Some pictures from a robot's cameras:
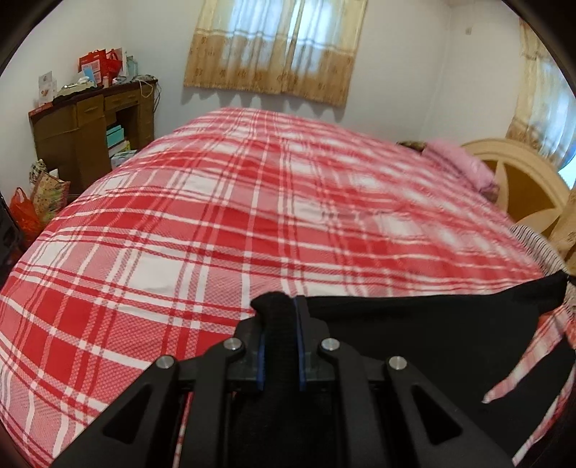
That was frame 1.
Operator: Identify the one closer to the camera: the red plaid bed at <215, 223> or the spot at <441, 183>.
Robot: The red plaid bed at <215, 223>.
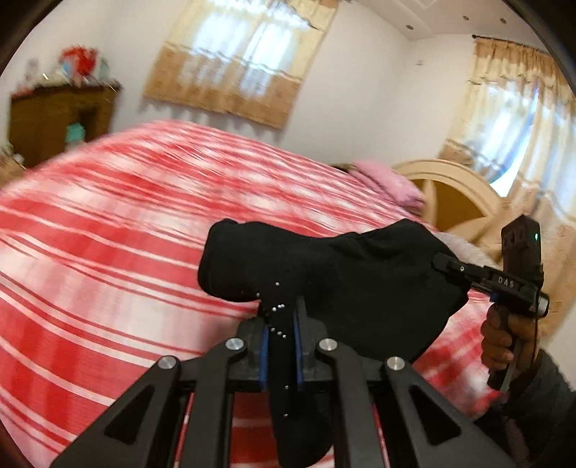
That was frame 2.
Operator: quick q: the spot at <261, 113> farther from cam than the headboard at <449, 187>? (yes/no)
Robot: Yes.
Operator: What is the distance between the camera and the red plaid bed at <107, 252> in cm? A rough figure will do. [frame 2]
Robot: 19 cm.
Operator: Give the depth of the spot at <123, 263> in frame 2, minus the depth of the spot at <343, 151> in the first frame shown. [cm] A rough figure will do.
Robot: -46 cm.
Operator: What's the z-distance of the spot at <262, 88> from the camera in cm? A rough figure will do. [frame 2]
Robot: 175 cm.
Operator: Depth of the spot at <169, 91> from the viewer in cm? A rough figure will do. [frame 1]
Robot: 155 cm.
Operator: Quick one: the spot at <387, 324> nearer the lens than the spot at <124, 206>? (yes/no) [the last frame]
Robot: Yes.
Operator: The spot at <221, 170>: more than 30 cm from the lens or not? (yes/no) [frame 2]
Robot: Yes.
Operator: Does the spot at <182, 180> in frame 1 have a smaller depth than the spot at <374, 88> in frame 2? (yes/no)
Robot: Yes.
